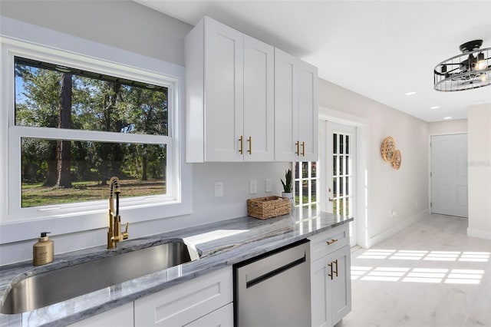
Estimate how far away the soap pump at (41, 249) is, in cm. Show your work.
Edge pixels: (43, 231), (42, 265)
Physical span ≈ 15.8 cm
Span in pixels = √((43 - 42)² + (265 - 231)²) = 34 px
Focal length ≈ 240 px
Distance from the camera = focal length × physical span / span in pixels = 240 × 15.8 / 34 = 111.5 cm
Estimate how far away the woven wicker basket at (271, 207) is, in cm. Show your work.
Edge pixels: (246, 210), (290, 204)
Physical span ≈ 37.9 cm
Span in pixels = √((290 - 246)² + (210 - 204)²) = 44 px
Distance from the camera = focal length × physical span / span in pixels = 240 × 37.9 / 44 = 206.7 cm
